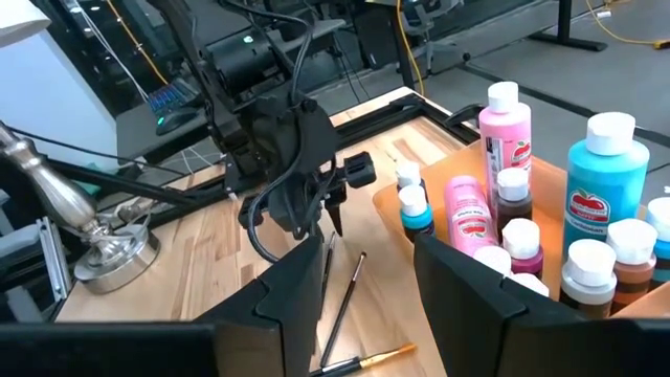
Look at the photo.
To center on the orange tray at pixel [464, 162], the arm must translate right.
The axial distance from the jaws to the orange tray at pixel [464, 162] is 33.3 centimeters.
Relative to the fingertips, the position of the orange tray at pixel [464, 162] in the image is higher.
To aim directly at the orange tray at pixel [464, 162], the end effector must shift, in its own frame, down.
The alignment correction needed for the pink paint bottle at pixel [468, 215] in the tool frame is 12.8 centimeters right and 10.3 centimeters down.
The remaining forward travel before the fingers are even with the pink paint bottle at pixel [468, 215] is 24.2 centimeters.
